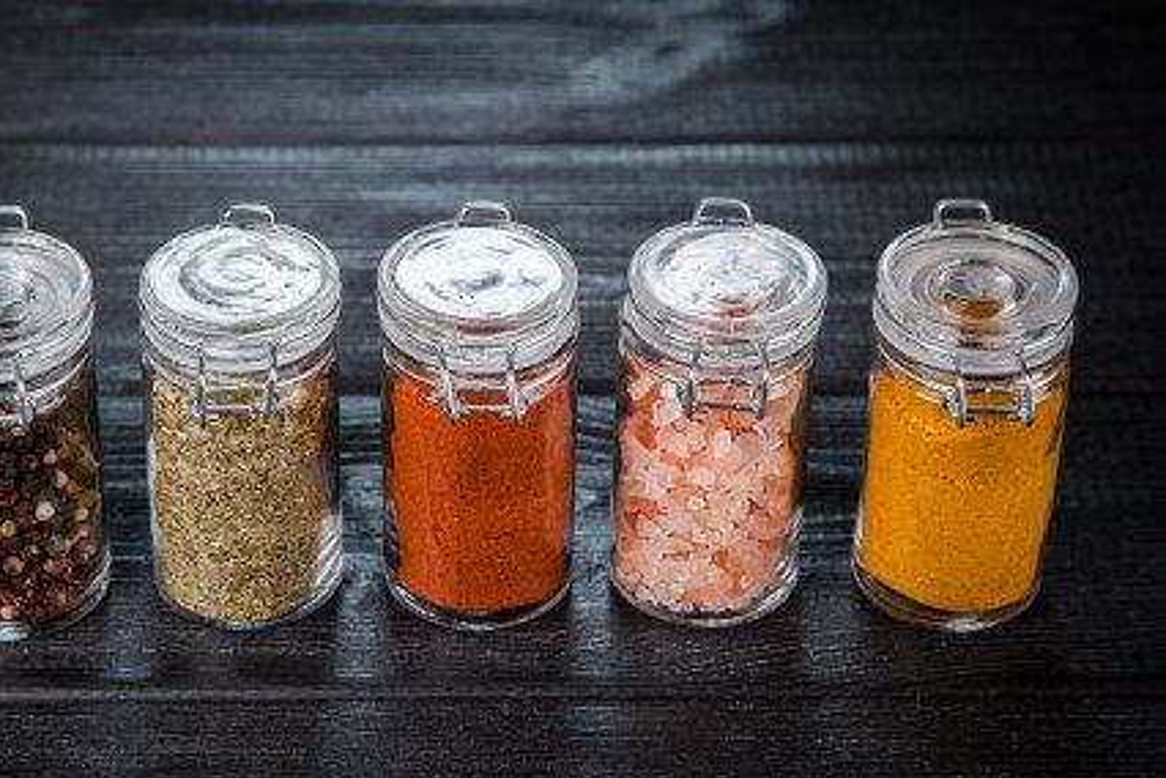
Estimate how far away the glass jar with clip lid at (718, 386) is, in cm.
78.5
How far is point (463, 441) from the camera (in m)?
0.78
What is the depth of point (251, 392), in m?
0.78
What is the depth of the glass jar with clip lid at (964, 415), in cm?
78.6
